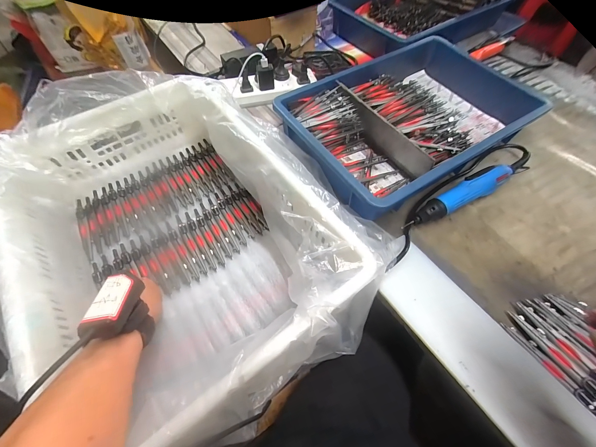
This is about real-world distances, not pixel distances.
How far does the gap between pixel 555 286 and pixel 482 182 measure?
183 mm

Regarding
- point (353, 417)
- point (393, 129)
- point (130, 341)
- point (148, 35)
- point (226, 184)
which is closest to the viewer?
point (130, 341)

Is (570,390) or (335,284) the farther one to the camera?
(570,390)

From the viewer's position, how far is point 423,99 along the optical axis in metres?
0.479

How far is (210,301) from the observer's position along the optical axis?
40.0 cm

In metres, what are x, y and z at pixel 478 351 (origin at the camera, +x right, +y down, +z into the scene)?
(0.226, 0.160, 0.331)

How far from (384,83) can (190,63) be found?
1.594 ft

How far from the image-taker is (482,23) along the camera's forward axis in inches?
28.72

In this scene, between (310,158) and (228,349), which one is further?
(310,158)

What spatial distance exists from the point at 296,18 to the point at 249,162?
0.470m

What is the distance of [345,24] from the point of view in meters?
0.734

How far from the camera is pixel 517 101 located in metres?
0.515

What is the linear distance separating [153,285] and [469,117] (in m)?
0.690

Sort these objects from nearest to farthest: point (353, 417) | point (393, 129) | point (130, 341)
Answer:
1. point (130, 341)
2. point (353, 417)
3. point (393, 129)

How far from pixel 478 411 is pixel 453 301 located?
123mm

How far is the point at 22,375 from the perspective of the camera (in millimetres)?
240

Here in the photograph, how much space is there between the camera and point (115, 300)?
0.258 m

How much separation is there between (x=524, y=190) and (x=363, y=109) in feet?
1.065

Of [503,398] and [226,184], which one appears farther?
[226,184]

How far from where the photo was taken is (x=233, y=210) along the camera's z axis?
0.490m

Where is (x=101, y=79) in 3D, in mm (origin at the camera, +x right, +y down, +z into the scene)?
(-309, -226, 417)

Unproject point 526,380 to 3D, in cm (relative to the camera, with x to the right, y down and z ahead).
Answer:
(27.0, 18.6, 31.4)

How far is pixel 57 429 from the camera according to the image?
0.575 feet
